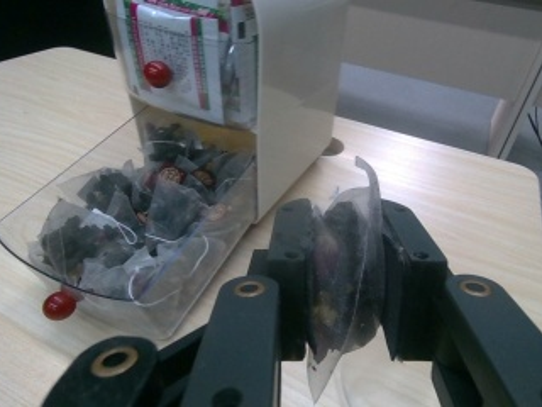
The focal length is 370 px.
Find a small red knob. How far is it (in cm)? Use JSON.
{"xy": [60, 302], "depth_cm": 22.1}
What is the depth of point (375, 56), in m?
1.532
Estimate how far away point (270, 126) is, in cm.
26.9
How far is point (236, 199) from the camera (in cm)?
26.7
